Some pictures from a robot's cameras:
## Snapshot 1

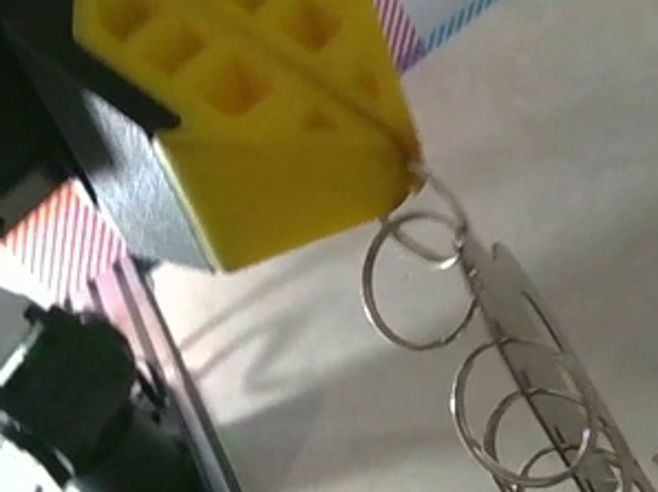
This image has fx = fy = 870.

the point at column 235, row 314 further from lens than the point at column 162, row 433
yes
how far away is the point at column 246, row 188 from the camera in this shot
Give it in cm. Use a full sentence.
The camera is 13.9 cm from the point at column 246, row 188.
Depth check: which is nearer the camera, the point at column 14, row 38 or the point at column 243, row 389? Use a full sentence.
It looks like the point at column 14, row 38 is nearer.
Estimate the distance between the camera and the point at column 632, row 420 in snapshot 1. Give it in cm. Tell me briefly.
42.5 cm or so.
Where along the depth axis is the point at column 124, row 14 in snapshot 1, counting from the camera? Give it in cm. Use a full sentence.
The camera is 14.5 cm from the point at column 124, row 14 in snapshot 1.
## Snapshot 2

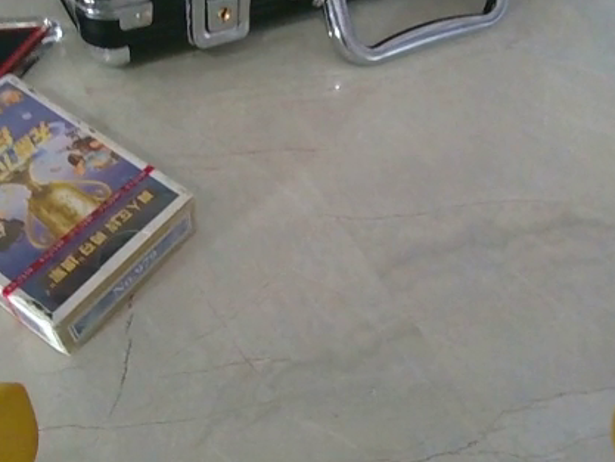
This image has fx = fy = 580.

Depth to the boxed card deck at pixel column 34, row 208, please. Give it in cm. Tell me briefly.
The depth is 17.9 cm.
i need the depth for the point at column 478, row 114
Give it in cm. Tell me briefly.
It's roughly 25.5 cm from the lens.
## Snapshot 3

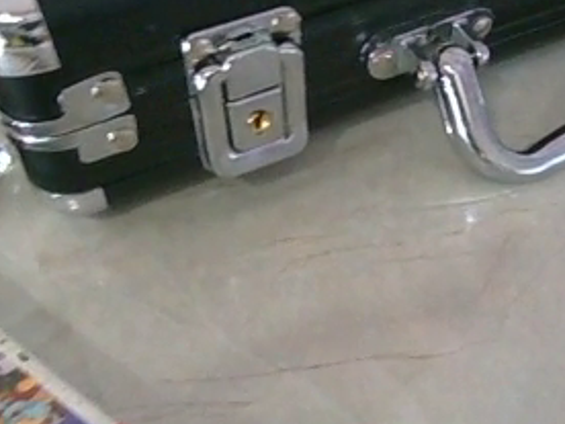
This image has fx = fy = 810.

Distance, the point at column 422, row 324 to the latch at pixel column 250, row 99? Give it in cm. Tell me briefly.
They're about 6.4 cm apart.
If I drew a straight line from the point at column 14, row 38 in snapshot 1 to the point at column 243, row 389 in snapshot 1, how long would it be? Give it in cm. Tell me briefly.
About 46.9 cm apart.
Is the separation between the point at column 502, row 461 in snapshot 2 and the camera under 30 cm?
yes
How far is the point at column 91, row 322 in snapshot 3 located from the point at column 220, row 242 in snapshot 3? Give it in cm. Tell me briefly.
Straight line: 3.6 cm.
